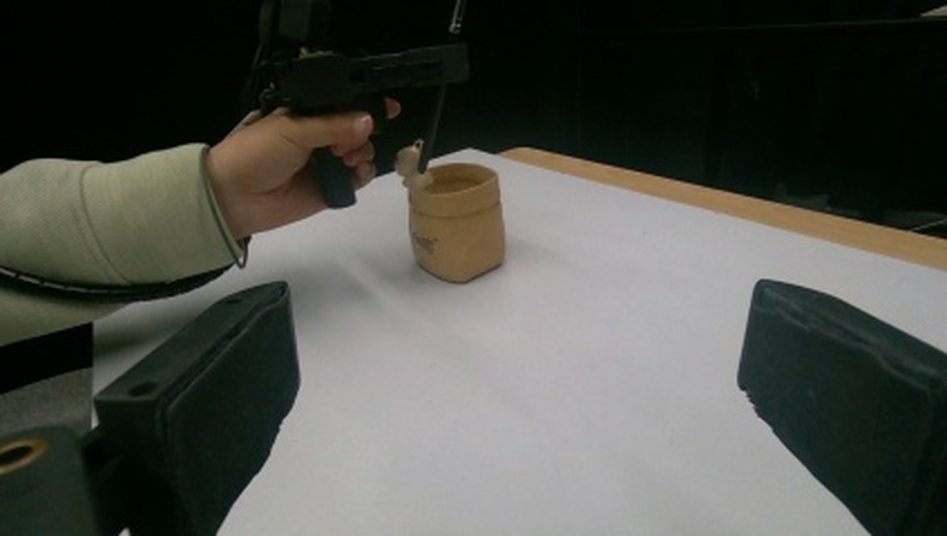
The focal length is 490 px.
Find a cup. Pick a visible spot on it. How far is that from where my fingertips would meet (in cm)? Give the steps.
Where the fingertips would meet: pixel (511, 296), depth ≈ 11.2 cm
Cup: pixel (456, 222), depth ≈ 37.1 cm
Forward = object depth − fingertip depth = 37.1 − 11.2 = 25.9 cm
Right of the fingertips ≈ -2.1 cm
Down from the fingertips ≈ -4.1 cm
Total distance = √(forward² + right² + down²) = √(25.9² + (-2.1)² + (-4.1)²) = 26.3 cm
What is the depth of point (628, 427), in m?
0.247
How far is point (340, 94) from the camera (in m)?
0.315
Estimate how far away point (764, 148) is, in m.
1.663
